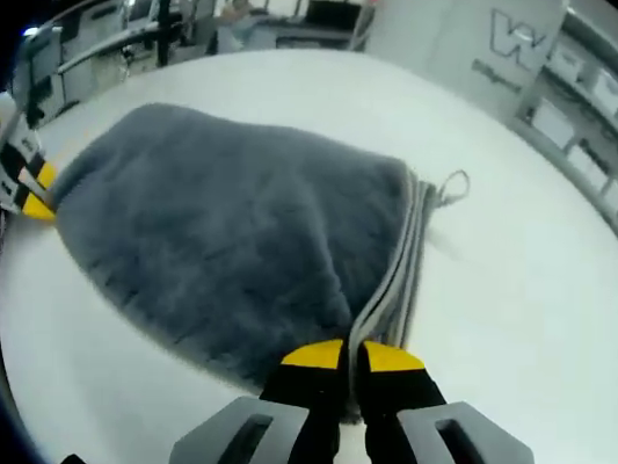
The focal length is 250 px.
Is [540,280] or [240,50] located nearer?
[540,280]

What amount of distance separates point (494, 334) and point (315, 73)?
553mm

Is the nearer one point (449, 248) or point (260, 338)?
point (260, 338)

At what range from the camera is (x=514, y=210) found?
24.7cm

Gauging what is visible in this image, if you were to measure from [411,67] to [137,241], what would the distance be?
2.755 m

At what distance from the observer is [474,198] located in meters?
0.243

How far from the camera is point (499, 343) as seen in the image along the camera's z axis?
130mm

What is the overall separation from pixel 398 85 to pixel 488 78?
6.672 feet

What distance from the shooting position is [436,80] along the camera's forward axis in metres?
1.902

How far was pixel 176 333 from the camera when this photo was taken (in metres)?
0.109

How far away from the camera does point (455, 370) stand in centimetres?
11.9

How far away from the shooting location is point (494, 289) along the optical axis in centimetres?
16.3

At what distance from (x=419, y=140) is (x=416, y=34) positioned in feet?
8.106

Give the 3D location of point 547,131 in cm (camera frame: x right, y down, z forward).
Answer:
(184.7, -82.2, 112.3)

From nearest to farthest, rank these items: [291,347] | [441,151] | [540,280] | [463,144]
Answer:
[291,347] → [540,280] → [441,151] → [463,144]

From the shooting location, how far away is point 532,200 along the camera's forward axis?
0.283 m

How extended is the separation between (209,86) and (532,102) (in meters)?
2.318

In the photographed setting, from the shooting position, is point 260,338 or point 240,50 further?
point 240,50

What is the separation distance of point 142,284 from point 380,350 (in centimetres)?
13.1

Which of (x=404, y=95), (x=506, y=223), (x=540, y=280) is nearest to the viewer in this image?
(x=540, y=280)

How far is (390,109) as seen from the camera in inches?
14.81

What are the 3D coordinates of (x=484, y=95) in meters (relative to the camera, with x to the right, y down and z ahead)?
(1.616, -1.335, 1.642)

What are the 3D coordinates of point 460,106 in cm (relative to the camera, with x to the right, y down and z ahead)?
(44.1, -38.6, 56.5)
